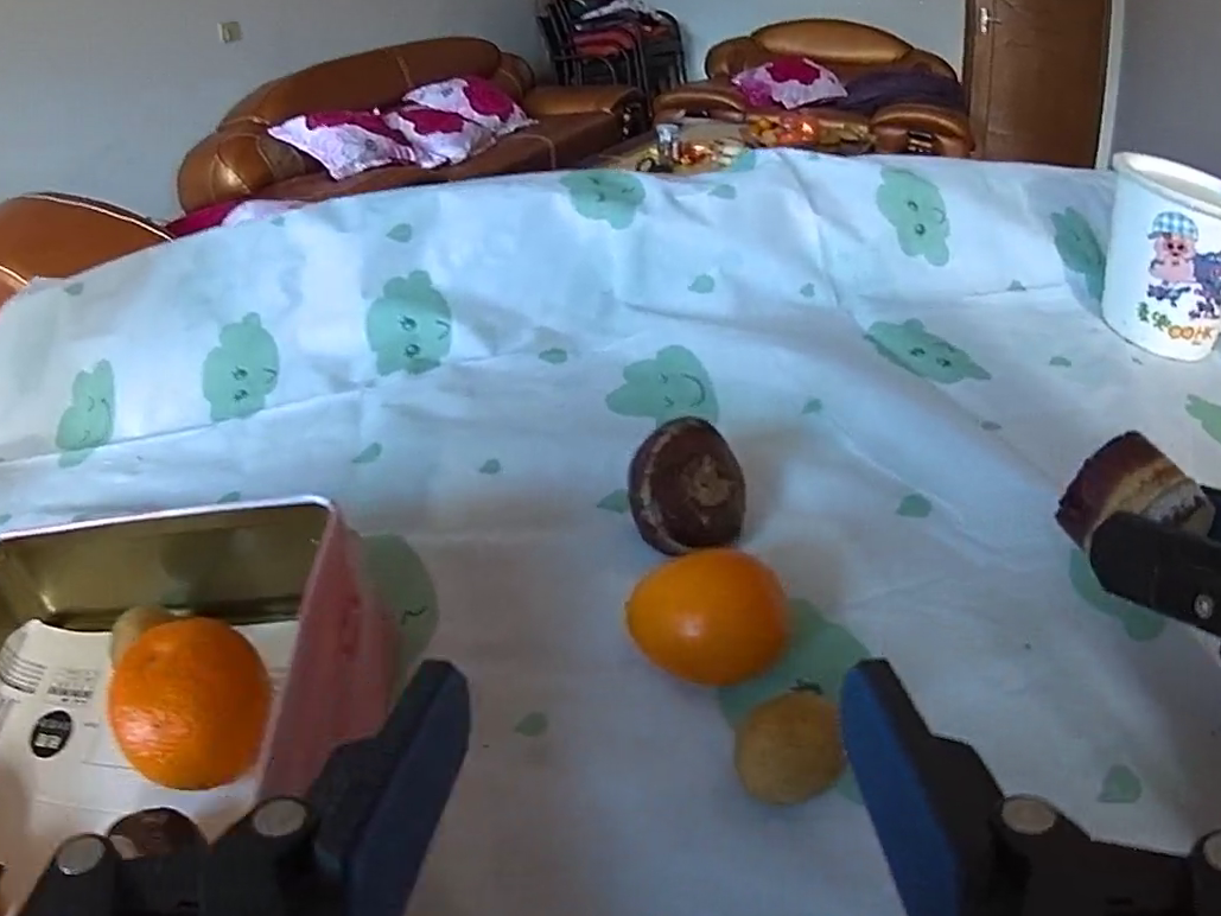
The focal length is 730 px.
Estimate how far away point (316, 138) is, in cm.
202.5
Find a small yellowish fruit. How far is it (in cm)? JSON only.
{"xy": [789, 746], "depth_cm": 14.7}
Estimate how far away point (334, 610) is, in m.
0.155
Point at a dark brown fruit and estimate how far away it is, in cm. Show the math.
Position in the image: (688, 484)
Edge pixels: (628, 496), (742, 475)
Span in the image = √((742 − 628)² + (496 − 475)²) = 116 px
Actual span ≈ 3.6 cm
Depth = focal length × actual span ÷ span in the image = 730 × 3.6 ÷ 116 = 22.7 cm
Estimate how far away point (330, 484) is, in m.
0.256
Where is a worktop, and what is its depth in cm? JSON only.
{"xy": [793, 294], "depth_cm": 36.3}
